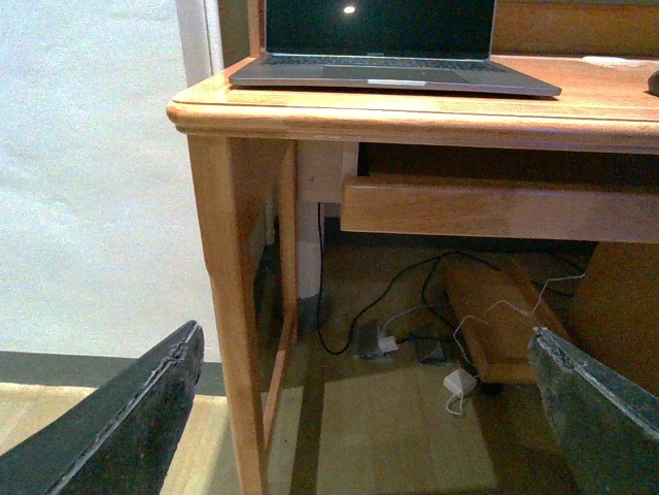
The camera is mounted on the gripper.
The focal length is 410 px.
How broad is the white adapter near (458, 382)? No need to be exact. approx. 2 in
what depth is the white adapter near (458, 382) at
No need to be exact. approx. 39 in
